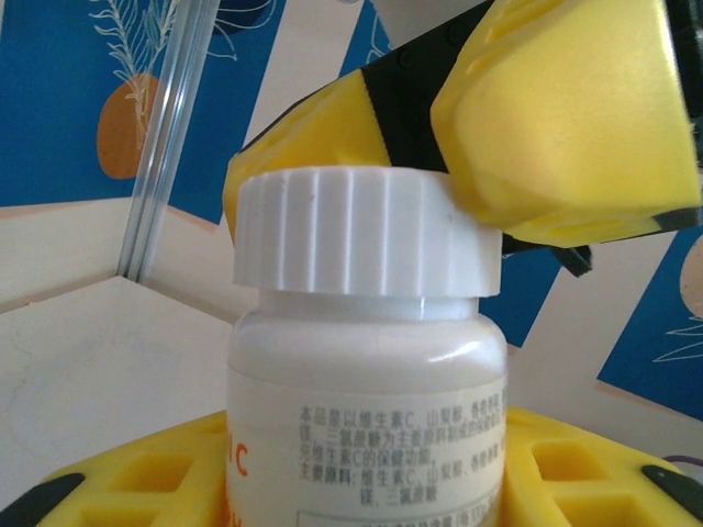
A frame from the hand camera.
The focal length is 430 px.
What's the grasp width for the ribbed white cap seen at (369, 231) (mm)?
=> 16
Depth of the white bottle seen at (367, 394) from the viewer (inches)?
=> 1.9
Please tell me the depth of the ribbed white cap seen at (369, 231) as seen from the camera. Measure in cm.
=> 5.4
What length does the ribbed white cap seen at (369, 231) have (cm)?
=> 3.7
